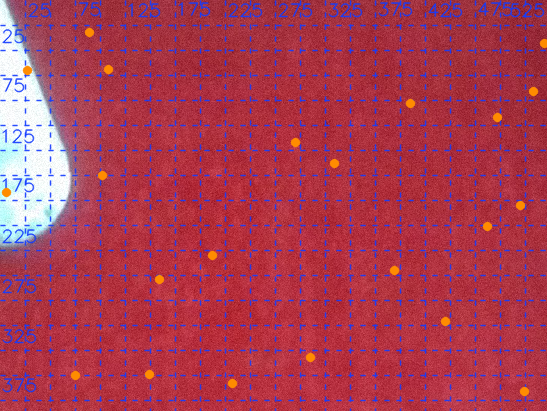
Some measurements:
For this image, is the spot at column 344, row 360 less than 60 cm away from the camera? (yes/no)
Yes.
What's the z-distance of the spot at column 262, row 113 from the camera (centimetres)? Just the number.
48.5
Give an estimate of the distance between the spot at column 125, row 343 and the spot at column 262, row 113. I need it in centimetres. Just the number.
10.8
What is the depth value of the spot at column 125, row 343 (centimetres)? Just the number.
43.3
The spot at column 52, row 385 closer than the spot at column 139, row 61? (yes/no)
Yes.
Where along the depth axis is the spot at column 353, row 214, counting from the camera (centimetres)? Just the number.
45.5
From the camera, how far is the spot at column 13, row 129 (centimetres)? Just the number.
41.8
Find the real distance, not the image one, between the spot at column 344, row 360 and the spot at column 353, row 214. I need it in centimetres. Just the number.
5.8
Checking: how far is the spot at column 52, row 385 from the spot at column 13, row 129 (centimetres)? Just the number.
8.7
